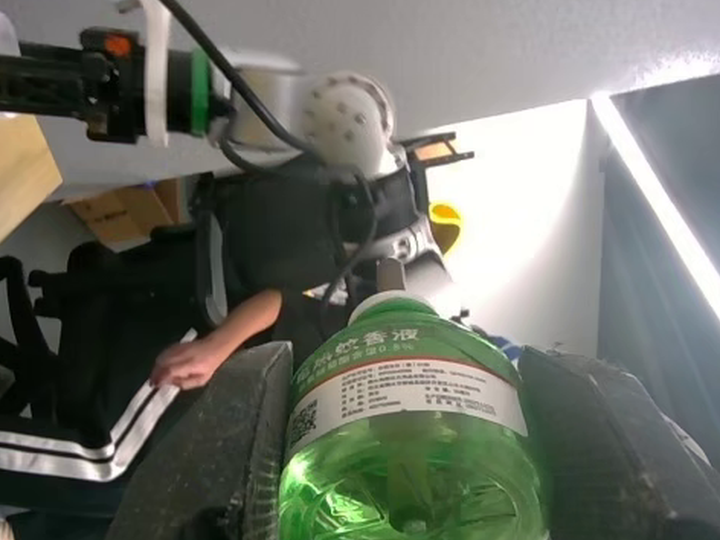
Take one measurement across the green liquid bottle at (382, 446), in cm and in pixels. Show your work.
Physical size ≈ 3.5 cm
Opposite edges: (287, 446), (533, 446)
Size in pixels = 533 - 287 = 246 px
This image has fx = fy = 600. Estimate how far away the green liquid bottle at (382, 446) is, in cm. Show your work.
Distance from the camera = focal length × physical size / size in pixels = 600 × 3.5 / 246 = 8.5 cm
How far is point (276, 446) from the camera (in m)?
0.09
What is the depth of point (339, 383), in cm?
8.9
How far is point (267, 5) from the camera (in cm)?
66.6
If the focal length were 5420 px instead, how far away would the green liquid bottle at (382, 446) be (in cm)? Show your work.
Distance from the camera = focal length × physical size / size in pixels = 5420 × 3.5 / 246 = 77.1 cm
